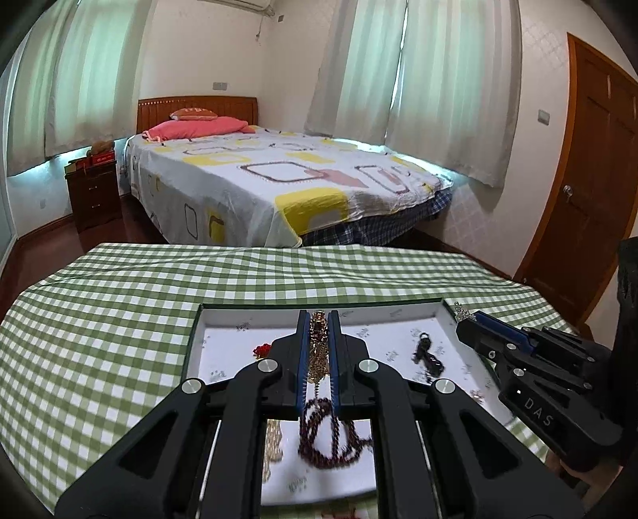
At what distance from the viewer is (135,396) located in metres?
0.169

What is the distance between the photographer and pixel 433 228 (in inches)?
65.95

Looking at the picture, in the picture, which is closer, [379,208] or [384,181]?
[379,208]

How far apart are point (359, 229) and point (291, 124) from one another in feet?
6.610

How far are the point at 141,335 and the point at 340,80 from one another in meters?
2.085

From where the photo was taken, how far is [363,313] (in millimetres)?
310

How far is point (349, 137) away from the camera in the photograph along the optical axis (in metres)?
1.763

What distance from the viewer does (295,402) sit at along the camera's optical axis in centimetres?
6.1

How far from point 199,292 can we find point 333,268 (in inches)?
9.36

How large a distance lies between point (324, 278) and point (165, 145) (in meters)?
1.476

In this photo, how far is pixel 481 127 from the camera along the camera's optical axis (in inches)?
45.09

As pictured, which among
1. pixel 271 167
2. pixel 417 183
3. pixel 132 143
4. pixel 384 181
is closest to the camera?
pixel 271 167

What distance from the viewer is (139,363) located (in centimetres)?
20.3

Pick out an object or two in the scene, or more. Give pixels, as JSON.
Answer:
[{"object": "gold chain necklace", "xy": [318, 351]}]

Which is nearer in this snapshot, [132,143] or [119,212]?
[132,143]

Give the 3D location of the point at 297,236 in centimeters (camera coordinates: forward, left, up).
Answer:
(49.9, 4.4, 4.2)

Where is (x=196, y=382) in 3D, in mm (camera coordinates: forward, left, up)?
(61, 37, -38)

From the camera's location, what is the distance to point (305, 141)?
5.280 ft
